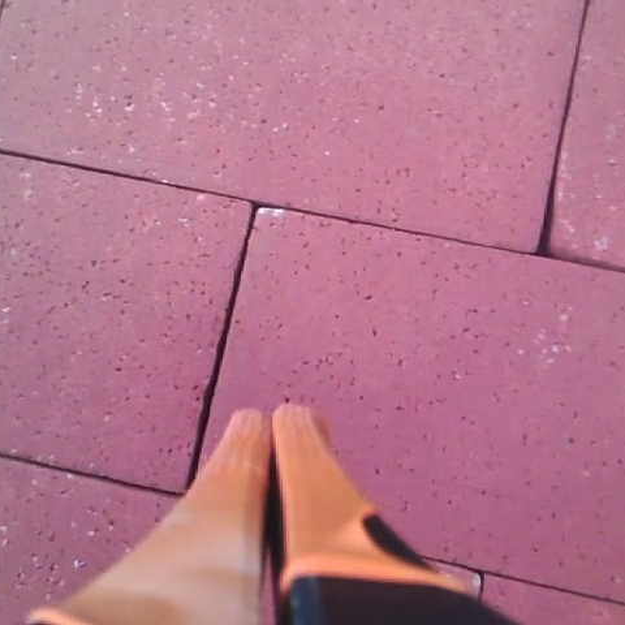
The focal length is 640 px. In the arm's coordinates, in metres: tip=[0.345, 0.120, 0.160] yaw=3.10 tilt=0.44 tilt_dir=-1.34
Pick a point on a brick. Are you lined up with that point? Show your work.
Brick: pixel (52, 298)
Spot straight below the gripper: (311, 389)
Gap right in the image ≈ -0.108 m
Gap up in the image ≈ 0.035 m
Image right, in the arm's axes = (cos(yaw), sin(yaw)) = (cos(3.10), sin(3.10)) = (-0.999, 0.042)
Image up, in the arm's axes = (-sin(yaw), cos(yaw)) = (-0.042, -0.999)
Move = gap right × image right + gap up × image up = -0.108 × (-0.999, 0.042) + 0.035 × (-0.042, -0.999) = (0.106, -0.040) m
New position = tip + move = (0.345, 0.120) + (0.106, -0.040) = (0.451, 0.080) m
Distance to move = √(0.106² + (-0.040)²) = 0.113 m
Lined up (within 0.02 m)? 0.113 ≥ 0.02, so no
